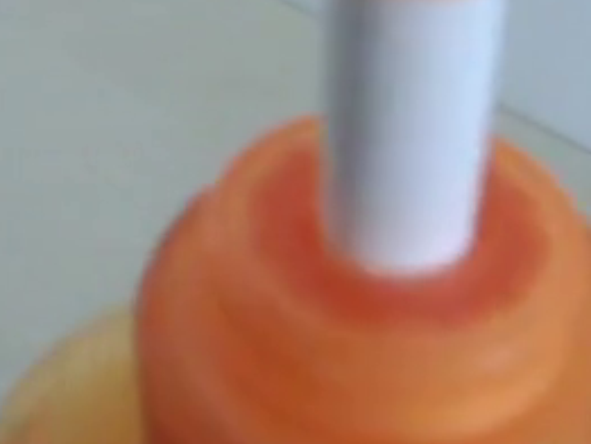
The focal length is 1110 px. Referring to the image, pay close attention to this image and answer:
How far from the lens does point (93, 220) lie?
42.5 centimetres

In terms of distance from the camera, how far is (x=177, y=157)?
0.46 meters

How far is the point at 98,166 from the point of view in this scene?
0.45 m

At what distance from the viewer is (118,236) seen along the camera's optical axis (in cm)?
42.0

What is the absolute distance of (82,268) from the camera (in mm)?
407

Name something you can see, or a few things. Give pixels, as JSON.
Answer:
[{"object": "white stem", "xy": [410, 132]}]

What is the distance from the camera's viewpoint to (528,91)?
1.572 ft

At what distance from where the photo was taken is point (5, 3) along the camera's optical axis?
0.54 meters

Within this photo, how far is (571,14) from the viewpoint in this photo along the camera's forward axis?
1.459ft

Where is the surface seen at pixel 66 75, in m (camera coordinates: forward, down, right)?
(0.495, -0.065, -0.101)
